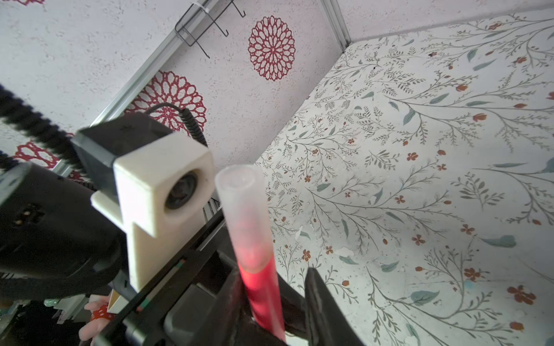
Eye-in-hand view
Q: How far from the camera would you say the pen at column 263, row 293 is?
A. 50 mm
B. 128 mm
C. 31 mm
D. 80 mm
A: D
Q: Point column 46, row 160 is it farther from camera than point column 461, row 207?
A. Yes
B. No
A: A
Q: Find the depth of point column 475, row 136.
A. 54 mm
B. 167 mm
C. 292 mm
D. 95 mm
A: C
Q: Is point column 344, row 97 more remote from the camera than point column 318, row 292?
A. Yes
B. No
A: A
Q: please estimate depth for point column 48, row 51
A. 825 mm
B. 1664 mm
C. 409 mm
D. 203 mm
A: C
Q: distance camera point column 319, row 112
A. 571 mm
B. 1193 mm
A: A
